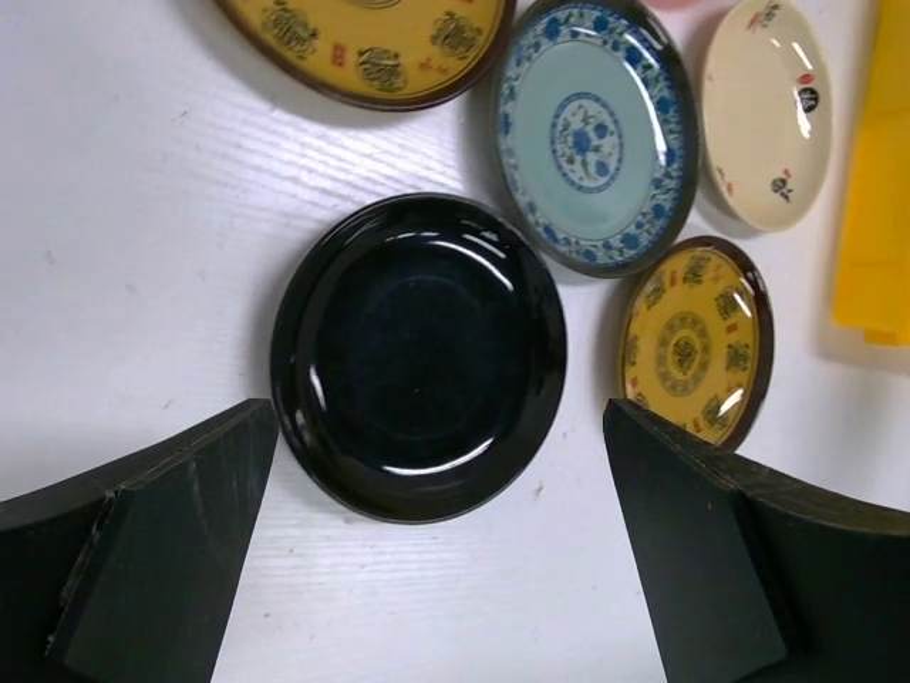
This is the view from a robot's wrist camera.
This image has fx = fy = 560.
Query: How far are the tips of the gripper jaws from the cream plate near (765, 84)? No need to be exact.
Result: about 38 centimeters
